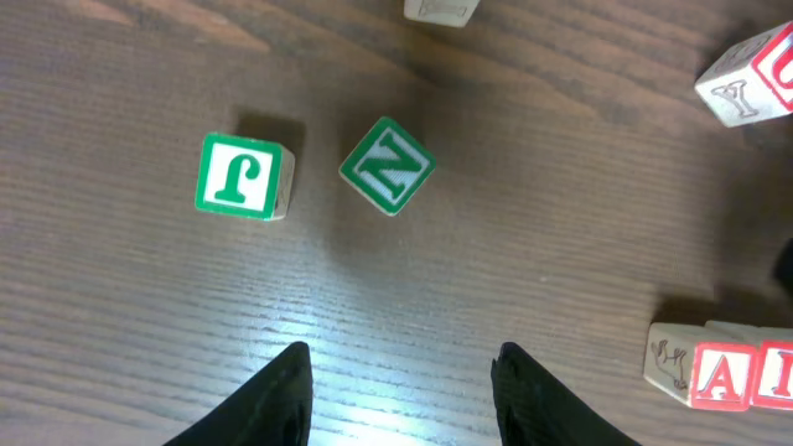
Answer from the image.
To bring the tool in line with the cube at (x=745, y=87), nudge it right.
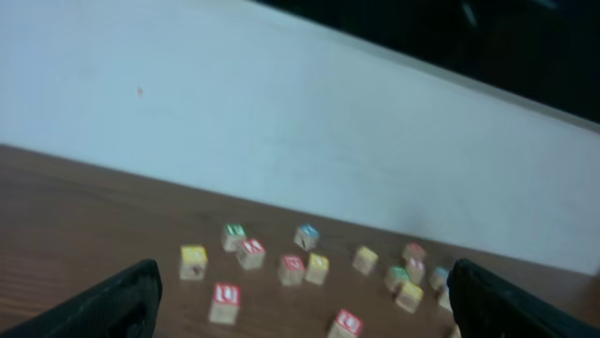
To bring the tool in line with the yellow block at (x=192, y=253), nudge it left.
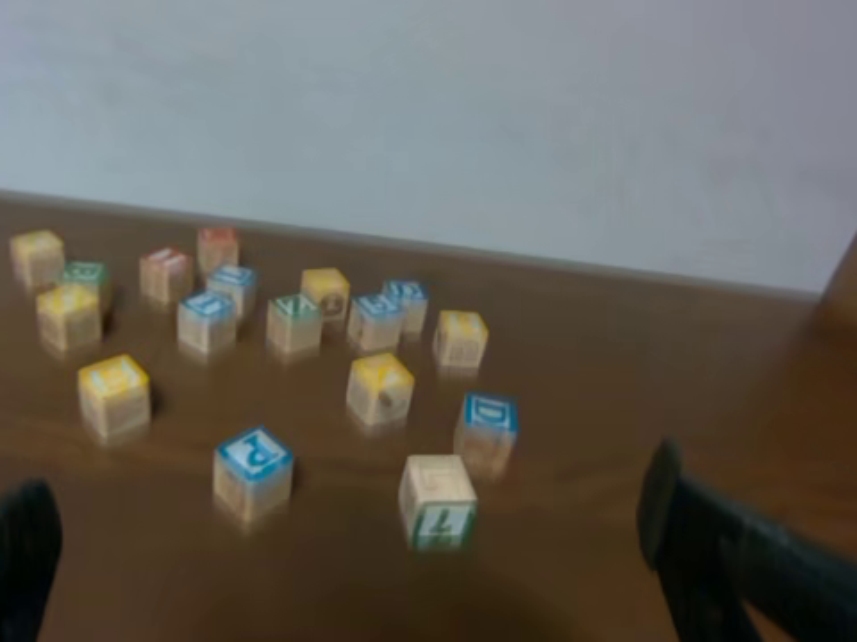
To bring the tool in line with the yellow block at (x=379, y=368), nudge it right.
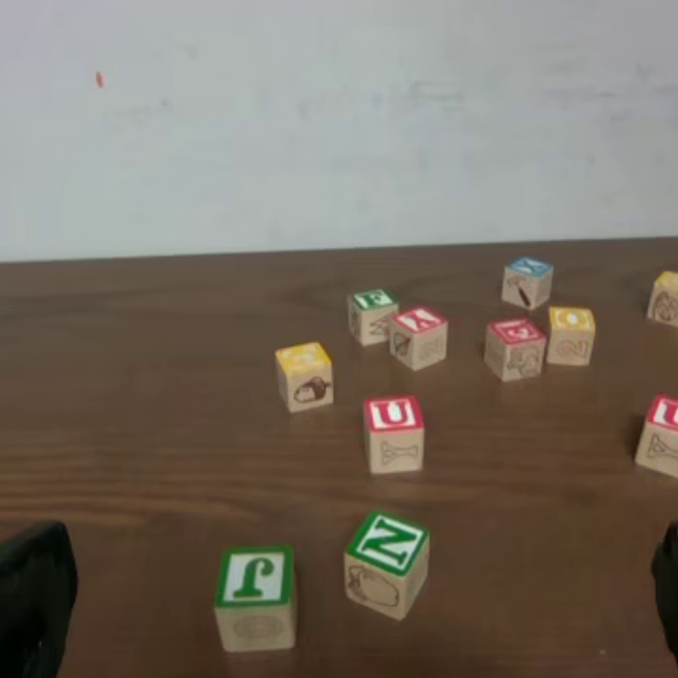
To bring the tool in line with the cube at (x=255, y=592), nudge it left.
